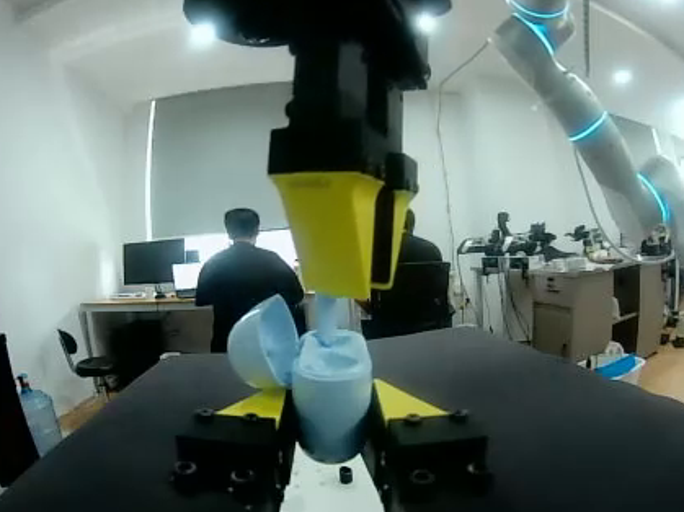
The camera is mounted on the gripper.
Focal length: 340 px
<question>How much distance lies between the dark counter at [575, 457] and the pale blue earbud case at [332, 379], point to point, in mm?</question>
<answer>271 millimeters</answer>
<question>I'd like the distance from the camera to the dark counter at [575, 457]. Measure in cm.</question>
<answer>20.1 centimeters</answer>
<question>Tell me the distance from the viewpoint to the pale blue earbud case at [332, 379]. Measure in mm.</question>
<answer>81 millimeters</answer>
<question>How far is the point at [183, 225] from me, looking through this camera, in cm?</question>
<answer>262.7 centimeters</answer>
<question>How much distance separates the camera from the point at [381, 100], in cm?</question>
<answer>11.2 centimeters</answer>
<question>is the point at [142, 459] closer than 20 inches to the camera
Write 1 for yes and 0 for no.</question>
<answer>1</answer>
